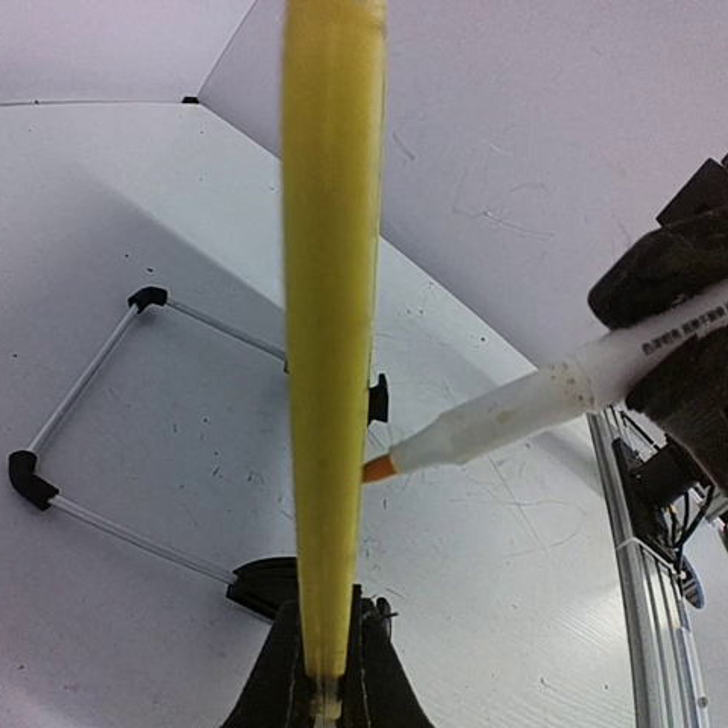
- Estimate the camera's range to the marker at pixel x=595, y=378. Reply in plain English.
- 6.5 centimeters or so.
- Which way should you move, and how far in each direction, so you point directly at the marker at pixel x=595, y=378? Reply in plain English.
- That's 3.6 centimeters right and 5.6 centimeters up.
- If I want the fingers aimed exactly at the yellow strip, how do I shift them without going forward? Reply in plain English.
- That's 0.0 centimeters right and 9.3 centimeters up.
- What is the distance between the camera and the yellow strip? Reply in plain English.
- I'd say 3.0 centimeters.
